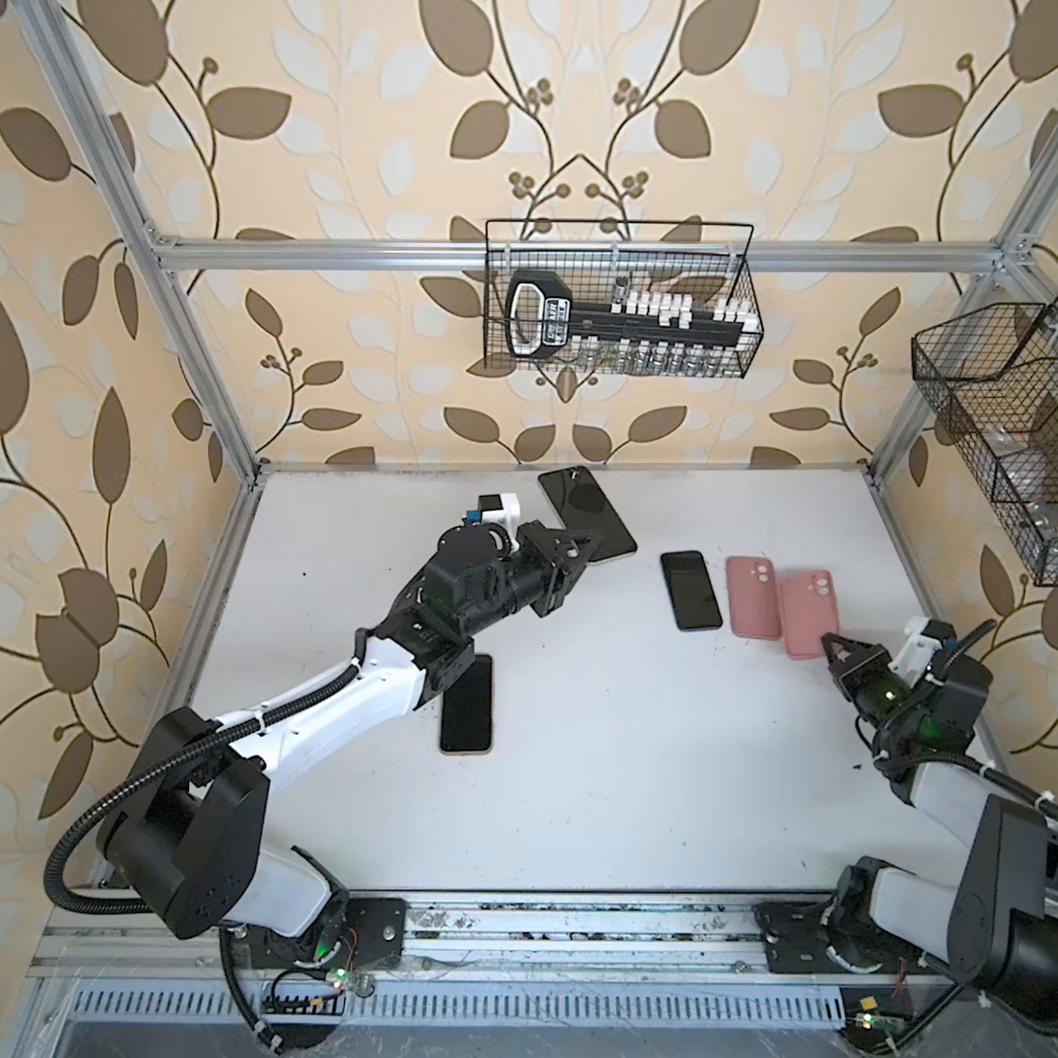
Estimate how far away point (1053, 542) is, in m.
0.640
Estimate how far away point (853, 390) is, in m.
1.128
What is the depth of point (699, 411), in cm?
117.2
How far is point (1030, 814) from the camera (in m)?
0.457
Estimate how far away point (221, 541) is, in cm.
118.9
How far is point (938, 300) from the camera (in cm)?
99.7
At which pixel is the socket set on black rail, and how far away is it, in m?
(543, 315), 0.845 m
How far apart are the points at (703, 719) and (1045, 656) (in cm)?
45.4
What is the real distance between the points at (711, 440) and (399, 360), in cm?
57.6
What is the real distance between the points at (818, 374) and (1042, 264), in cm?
31.0
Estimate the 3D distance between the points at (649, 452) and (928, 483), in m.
0.481
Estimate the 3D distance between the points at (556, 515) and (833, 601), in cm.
43.8
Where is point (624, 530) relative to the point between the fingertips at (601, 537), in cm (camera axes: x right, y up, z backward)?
2.9, 0.7, -1.4
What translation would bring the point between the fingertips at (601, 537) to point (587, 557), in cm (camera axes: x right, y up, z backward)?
-1.9, -2.2, 3.7
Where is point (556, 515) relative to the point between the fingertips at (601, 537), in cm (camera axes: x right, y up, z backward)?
-5.1, 2.5, -1.6
